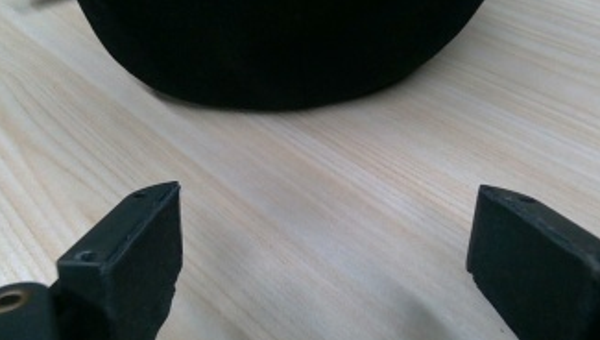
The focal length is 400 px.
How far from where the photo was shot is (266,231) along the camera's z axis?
0.13 meters

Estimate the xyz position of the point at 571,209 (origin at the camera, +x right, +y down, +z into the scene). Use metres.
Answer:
(0.094, 0.014, 0.141)

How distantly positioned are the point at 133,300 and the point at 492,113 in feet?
0.51

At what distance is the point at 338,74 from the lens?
15.7cm

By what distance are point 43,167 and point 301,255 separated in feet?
0.34

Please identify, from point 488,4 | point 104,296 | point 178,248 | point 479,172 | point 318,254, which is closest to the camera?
point 104,296

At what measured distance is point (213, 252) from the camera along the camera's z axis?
0.420 feet

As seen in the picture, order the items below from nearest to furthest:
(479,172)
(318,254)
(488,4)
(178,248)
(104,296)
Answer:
(104,296) < (178,248) < (318,254) < (479,172) < (488,4)

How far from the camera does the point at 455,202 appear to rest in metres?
0.14

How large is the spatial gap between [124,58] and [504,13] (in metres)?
0.19

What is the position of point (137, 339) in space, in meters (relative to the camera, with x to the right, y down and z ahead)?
(-0.030, 0.031, 0.072)

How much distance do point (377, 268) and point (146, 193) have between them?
0.07 meters

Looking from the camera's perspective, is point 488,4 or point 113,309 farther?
point 488,4

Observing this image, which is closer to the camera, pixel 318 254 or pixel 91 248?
pixel 91 248

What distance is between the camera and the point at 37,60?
189 millimetres

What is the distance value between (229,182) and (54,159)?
7.1 centimetres

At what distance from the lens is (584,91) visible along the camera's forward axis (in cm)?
17.9

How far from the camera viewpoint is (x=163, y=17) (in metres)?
0.13

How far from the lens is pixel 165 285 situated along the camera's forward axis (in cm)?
8.4

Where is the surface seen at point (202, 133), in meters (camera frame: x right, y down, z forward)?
(-0.039, -0.014, 0.159)

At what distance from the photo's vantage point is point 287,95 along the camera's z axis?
0.16m

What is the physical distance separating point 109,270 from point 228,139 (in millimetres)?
101

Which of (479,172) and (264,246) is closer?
(264,246)
